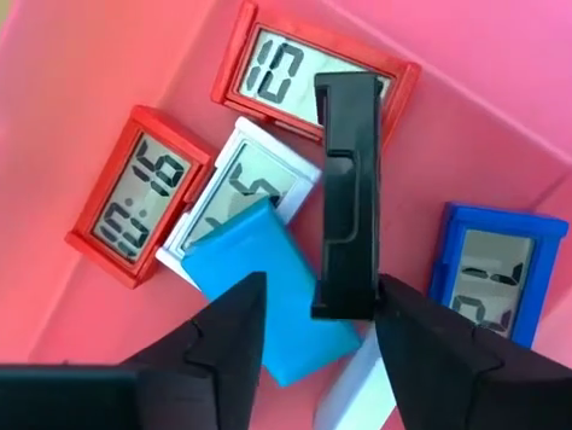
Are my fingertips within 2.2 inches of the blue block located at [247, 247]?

yes

